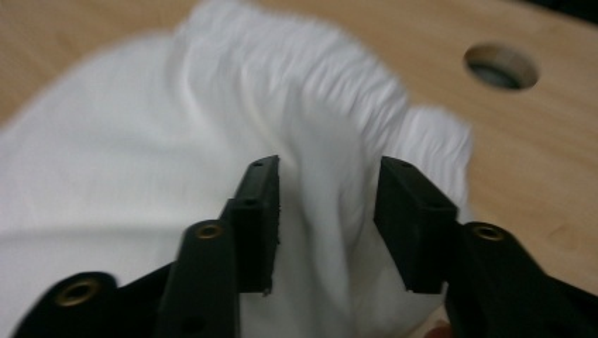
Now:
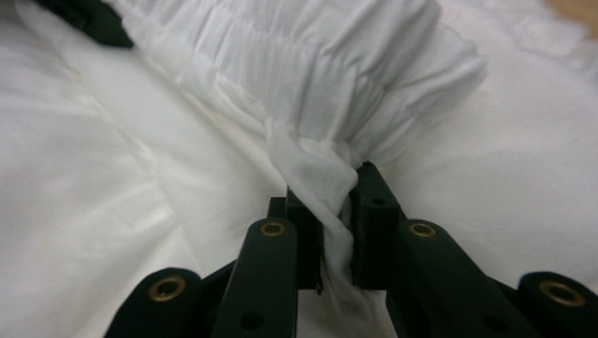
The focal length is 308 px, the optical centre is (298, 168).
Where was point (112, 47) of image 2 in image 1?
out of view
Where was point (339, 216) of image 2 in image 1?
moved
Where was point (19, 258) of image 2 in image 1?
out of view
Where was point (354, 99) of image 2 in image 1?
moved
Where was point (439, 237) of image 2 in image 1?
on the gripper
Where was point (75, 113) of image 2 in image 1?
out of view
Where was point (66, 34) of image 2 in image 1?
out of view
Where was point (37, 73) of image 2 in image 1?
out of view
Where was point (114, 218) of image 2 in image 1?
out of view
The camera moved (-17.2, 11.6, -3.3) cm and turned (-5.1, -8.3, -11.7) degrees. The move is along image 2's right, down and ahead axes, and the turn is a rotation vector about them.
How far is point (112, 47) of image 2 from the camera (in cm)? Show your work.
Match in image 1: out of view, so can't triangulate
Depth: about 16.4 cm
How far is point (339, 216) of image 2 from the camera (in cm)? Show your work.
Match in image 1: it moved, so can't triangulate
Depth: about 8.3 cm
